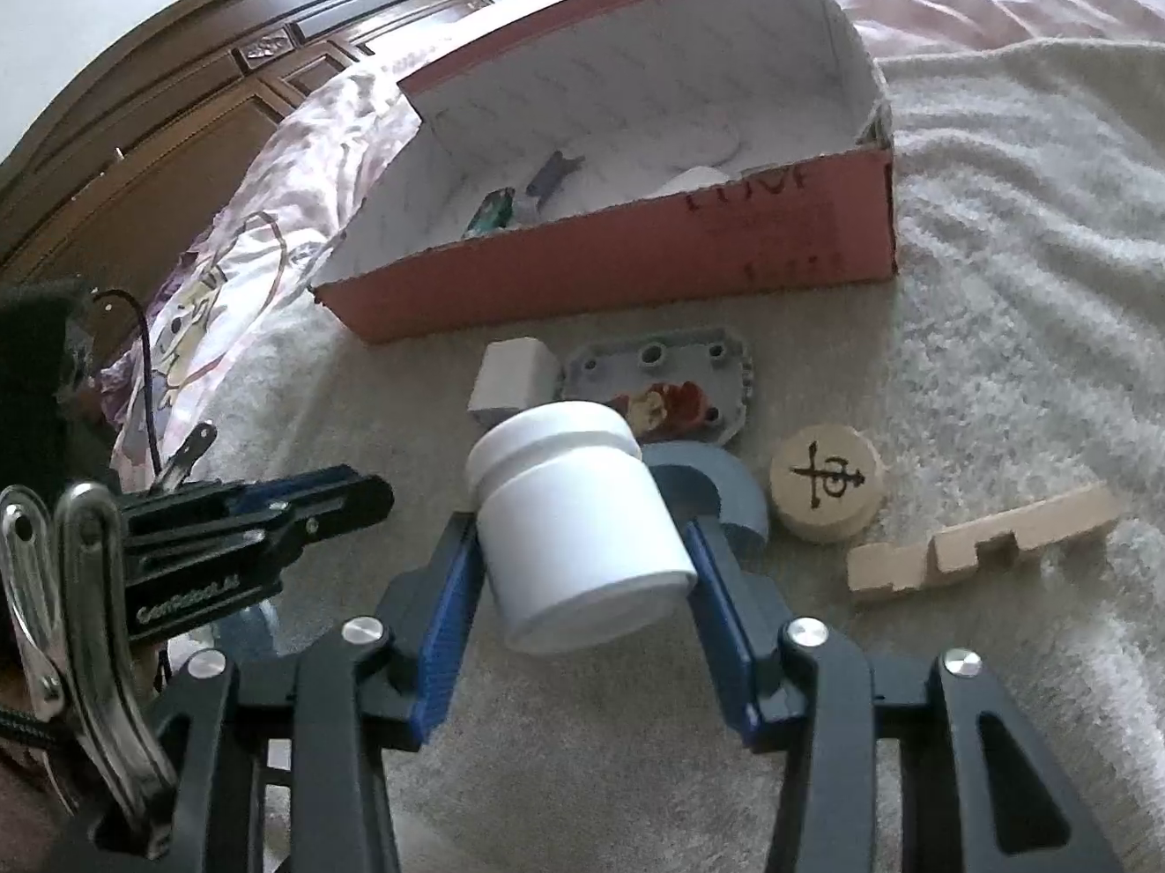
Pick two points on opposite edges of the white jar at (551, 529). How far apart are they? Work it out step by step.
True size ≈ 3.7 cm
Edges: (482, 548), (662, 499)
Apparent size = √((662 - 482)² + (548 - 499)²) = 187 px
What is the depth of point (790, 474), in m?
0.131
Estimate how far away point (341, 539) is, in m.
0.213
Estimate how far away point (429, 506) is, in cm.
20.1
